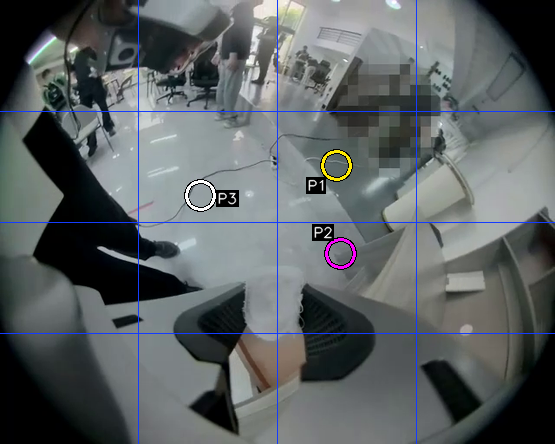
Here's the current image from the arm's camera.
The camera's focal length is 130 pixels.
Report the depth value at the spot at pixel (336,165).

It's about 1.224 metres away.

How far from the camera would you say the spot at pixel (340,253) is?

The depth is 1.081 metres.

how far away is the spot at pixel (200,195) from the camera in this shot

The depth is 0.993 metres.

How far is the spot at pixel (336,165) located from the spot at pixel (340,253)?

They're about 0.889 metres apart.

